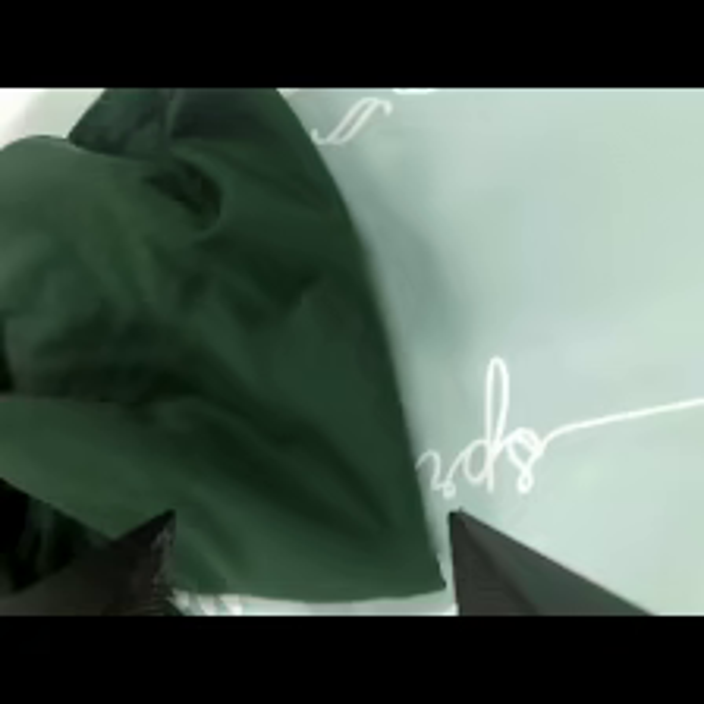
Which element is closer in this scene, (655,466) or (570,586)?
(570,586)

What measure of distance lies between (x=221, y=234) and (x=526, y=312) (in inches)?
4.39

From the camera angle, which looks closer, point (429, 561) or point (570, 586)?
point (570, 586)

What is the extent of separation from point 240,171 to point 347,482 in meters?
0.119

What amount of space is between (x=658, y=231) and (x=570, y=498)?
0.087 meters

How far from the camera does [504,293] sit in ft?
0.755

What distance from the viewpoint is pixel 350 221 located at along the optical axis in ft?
0.839

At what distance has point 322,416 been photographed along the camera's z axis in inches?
10.21

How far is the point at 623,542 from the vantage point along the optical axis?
227mm

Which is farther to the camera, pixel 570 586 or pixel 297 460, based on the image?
pixel 297 460

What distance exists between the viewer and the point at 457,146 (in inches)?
8.95

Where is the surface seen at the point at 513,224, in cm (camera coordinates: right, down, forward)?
(6.4, -5.2, 22.3)

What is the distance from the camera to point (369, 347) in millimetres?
257

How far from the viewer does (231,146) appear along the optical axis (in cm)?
26.4

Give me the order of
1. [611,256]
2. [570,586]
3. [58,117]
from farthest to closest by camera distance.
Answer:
[58,117] → [611,256] → [570,586]

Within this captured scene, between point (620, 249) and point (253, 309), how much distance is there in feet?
0.407

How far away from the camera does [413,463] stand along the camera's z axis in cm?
26.4

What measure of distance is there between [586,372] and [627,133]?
0.068m

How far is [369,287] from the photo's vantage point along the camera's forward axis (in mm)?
257

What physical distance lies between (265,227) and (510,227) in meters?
0.086

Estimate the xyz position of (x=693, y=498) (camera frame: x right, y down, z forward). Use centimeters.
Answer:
(11.3, 3.1, 21.1)

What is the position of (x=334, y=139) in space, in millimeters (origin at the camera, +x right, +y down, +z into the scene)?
(10, -88, 253)

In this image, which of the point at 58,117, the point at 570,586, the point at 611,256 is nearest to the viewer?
the point at 570,586
